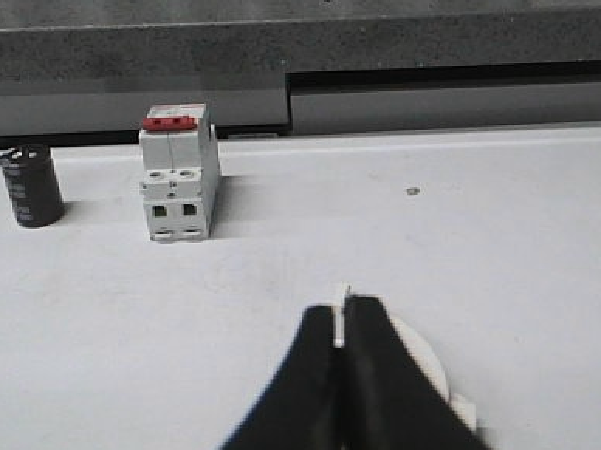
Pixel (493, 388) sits 0.35 metres from the camera.
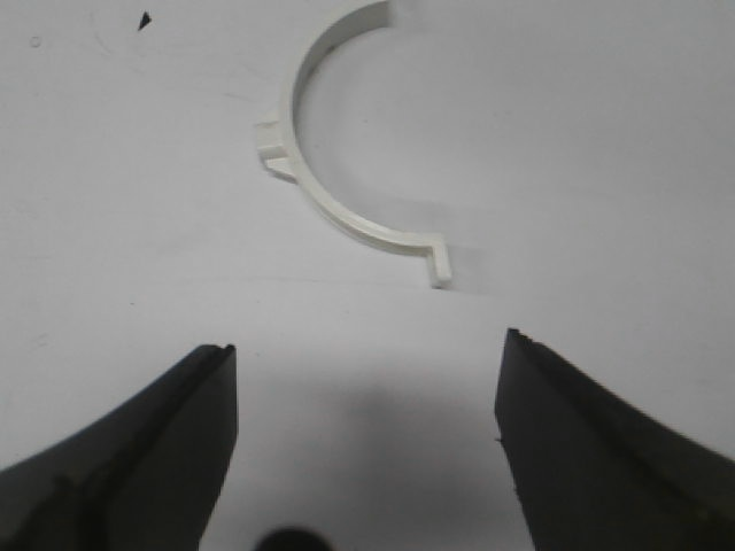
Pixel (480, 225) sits 0.26 metres from the camera.
